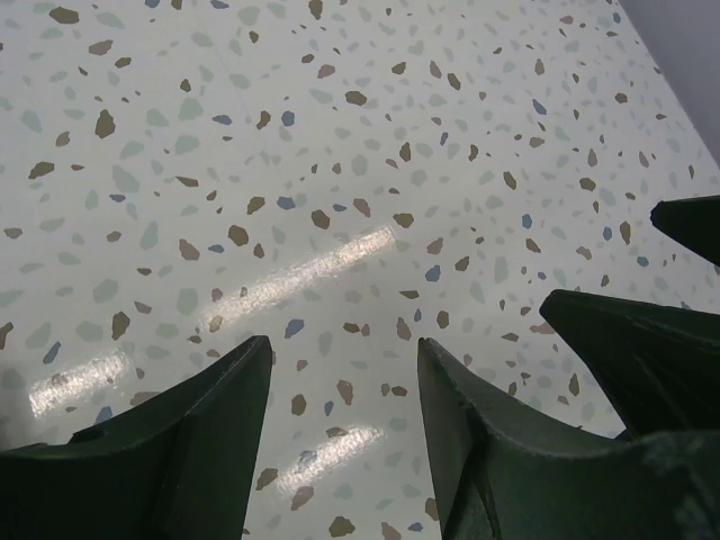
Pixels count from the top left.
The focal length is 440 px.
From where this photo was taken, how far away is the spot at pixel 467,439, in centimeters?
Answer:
Around 8.1 centimeters.
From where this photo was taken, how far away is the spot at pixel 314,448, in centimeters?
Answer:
Around 34.0 centimeters.
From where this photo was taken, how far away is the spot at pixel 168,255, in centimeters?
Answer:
Around 34.1 centimeters.
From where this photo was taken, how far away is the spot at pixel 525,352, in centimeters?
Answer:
Around 40.9 centimeters.
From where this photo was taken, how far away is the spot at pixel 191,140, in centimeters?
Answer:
Around 36.6 centimeters.
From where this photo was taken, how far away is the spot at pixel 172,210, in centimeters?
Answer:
Around 35.0 centimeters.
